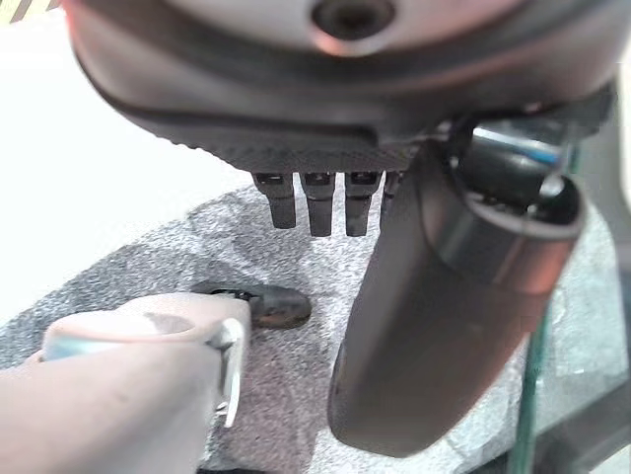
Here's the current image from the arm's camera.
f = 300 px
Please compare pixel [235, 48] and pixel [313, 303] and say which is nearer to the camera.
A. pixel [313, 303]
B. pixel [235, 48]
B. pixel [235, 48]
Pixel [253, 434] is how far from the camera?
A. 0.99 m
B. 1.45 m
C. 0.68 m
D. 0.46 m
D. 0.46 m
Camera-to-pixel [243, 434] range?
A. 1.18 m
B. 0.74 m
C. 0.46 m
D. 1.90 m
C. 0.46 m
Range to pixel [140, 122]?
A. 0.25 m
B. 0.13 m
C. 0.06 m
C. 0.06 m
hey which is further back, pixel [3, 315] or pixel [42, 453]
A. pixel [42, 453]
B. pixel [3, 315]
B. pixel [3, 315]
